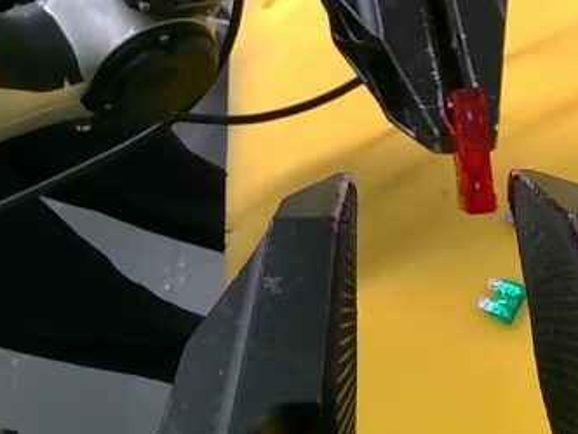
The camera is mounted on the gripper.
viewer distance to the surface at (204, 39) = 30.7 centimetres
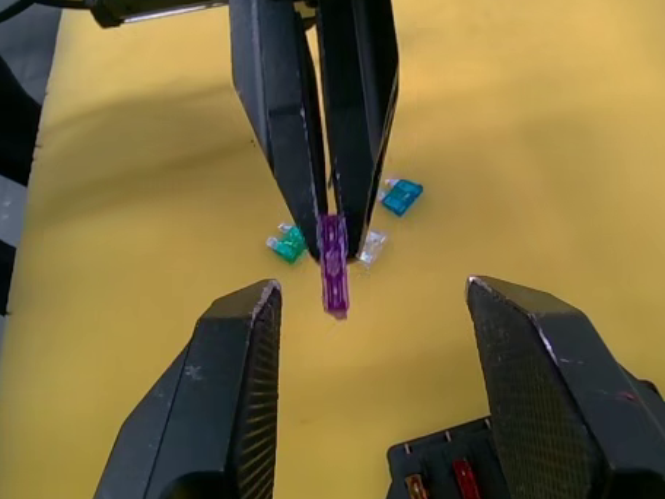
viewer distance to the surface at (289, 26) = 11.5 centimetres
